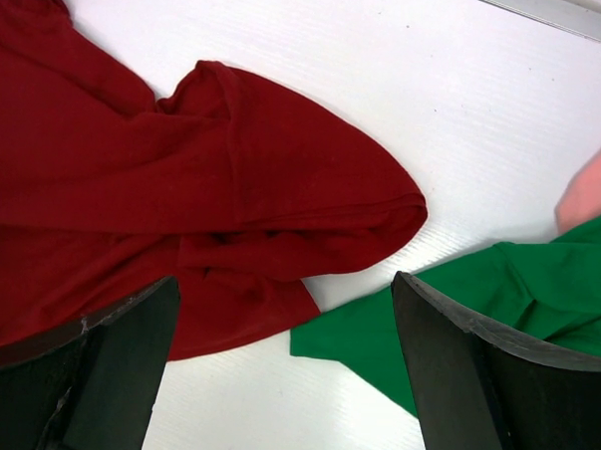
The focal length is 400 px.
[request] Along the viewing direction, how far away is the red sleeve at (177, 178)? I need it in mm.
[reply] Approx. 301mm.
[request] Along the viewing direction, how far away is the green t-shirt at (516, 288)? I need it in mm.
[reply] Approx. 286mm.
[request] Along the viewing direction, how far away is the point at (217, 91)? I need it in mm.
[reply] Approx. 310mm.
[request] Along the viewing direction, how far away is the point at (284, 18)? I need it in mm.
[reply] Approx. 316mm.
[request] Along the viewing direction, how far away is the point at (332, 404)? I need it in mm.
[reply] Approx. 317mm.
